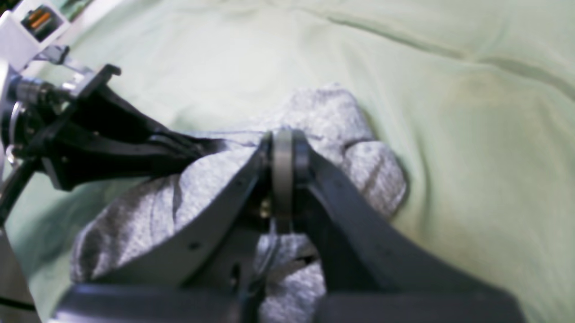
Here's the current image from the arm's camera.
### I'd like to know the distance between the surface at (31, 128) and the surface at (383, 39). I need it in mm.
350

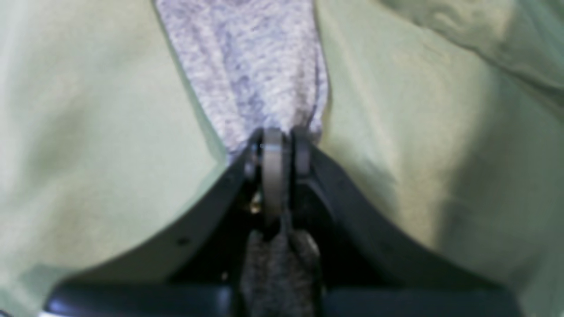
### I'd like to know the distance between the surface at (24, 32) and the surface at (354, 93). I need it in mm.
171

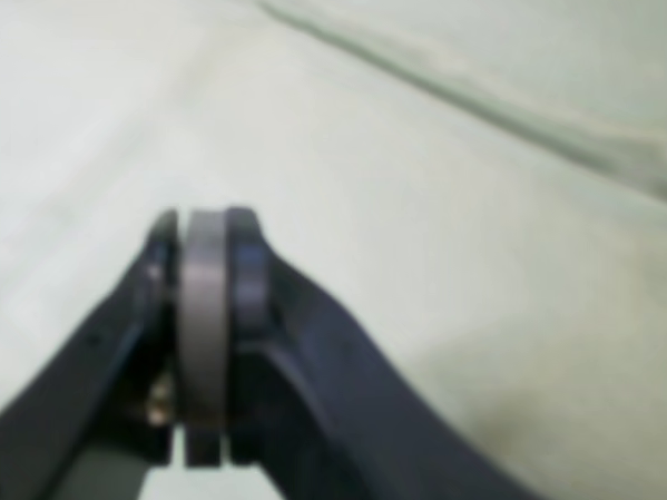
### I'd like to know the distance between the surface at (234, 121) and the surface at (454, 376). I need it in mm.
140

